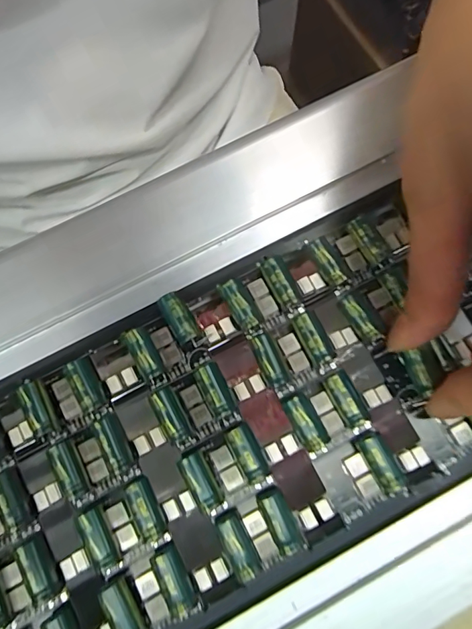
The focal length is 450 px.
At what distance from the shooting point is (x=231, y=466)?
16.6cm

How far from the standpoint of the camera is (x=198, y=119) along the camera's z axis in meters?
0.34

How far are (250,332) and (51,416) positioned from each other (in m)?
0.08

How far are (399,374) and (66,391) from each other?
13.0 cm

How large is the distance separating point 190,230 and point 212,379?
26.6 cm

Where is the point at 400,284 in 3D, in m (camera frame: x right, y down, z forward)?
(0.064, -0.012, 0.175)

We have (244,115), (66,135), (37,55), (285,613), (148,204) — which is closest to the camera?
(285,613)

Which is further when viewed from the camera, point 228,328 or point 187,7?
point 187,7

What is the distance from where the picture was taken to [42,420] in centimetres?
16.6

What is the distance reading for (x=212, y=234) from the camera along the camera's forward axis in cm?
41.6

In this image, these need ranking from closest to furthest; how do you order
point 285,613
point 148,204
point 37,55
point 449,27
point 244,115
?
point 449,27
point 285,613
point 37,55
point 244,115
point 148,204

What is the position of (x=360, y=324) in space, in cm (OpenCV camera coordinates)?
(4.8, 0.4, 17.5)

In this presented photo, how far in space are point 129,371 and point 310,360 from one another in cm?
7.0

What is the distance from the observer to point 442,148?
0.408ft

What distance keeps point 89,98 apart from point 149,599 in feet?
0.88

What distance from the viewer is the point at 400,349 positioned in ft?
0.54

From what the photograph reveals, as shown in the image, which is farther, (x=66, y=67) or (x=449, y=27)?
(x=66, y=67)

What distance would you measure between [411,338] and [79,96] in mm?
241

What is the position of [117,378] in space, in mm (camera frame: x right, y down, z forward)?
(-46, 25, 175)

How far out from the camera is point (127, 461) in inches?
6.44

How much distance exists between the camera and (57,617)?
15.2 centimetres

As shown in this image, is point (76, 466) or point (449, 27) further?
point (76, 466)

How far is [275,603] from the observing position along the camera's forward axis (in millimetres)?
156
